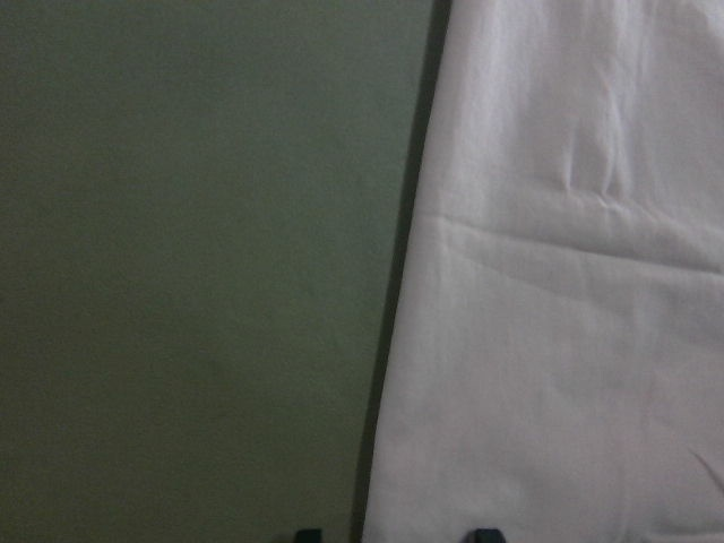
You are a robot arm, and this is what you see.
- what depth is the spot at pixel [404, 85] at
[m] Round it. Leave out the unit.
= 0.17
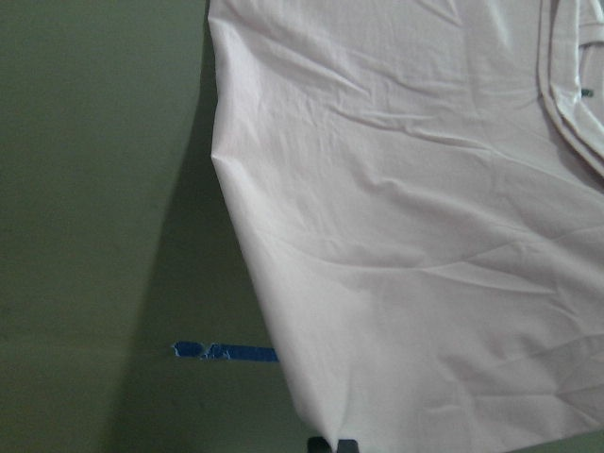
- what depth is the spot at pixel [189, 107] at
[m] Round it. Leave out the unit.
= 0.29
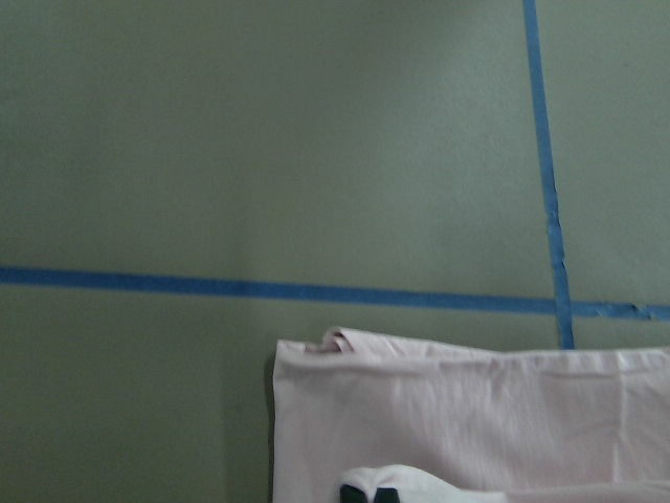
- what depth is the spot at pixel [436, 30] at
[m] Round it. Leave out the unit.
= 0.36
